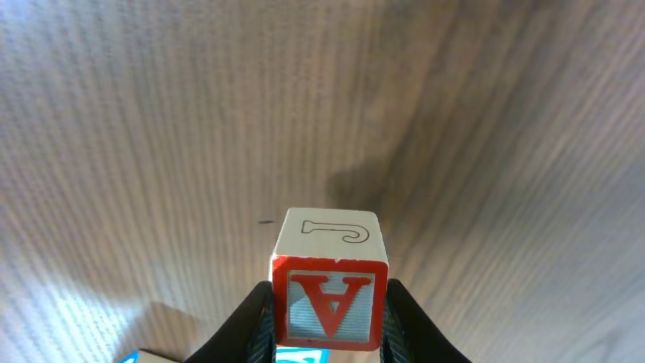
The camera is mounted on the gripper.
Q: Let me know the depth of pixel (347, 148).
A: 4.9 inches from the camera.
Q: Guess how far pixel (376, 301) is from the lens.
A: Estimated at 3.4 inches.
Q: I need to know: is pixel (125, 223) nearer the camera than pixel (320, 84) is?
A: no
Q: How far does the camera sit from pixel (492, 331)?
A: Around 9.3 inches.
Q: distance from camera to pixel (36, 129)?
A: Close to 4.1 inches.
